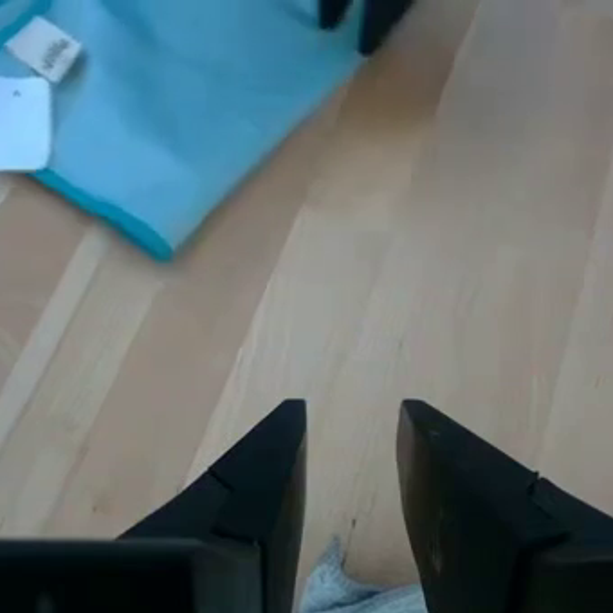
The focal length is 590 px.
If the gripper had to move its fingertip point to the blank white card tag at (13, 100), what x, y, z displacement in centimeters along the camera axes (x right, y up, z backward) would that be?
(-16.1, 14.0, -19.5)

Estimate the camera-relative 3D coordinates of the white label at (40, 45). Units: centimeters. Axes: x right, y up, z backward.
(-14.2, 15.6, -31.7)

